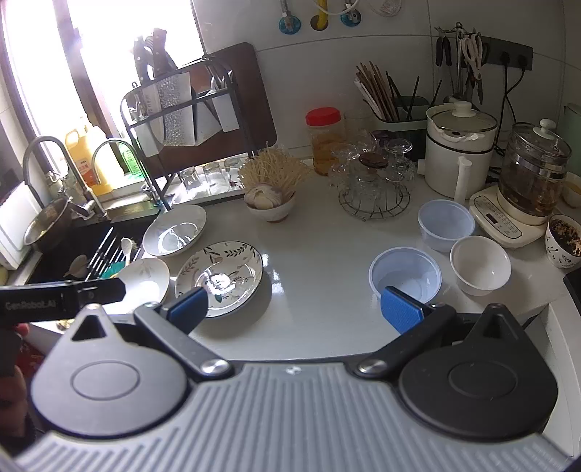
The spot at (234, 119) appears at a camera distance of 23.1 inches.
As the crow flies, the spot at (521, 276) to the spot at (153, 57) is 35.0 inches.
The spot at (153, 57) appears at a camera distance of 17.9 inches.
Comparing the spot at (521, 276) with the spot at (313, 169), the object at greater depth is the spot at (313, 169).
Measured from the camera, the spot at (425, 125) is 23.8 inches away.
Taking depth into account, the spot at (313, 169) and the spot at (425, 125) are 13.3 inches apart.
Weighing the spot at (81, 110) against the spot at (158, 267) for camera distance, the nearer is the spot at (158, 267).
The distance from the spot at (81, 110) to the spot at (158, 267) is 32.6 inches.
